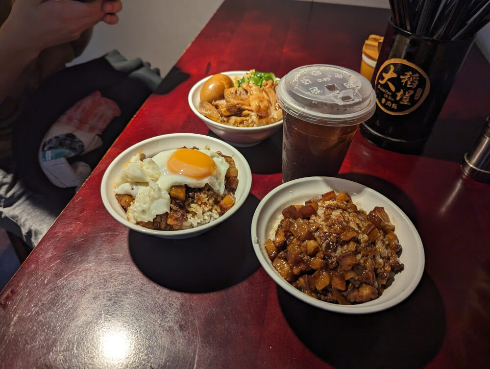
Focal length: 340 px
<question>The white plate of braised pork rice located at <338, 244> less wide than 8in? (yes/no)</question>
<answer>yes</answer>
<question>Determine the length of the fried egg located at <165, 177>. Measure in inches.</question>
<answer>4.3</answer>
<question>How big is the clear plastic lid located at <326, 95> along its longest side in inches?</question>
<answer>3.5</answer>
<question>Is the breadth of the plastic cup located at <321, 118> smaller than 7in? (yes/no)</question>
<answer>yes</answer>
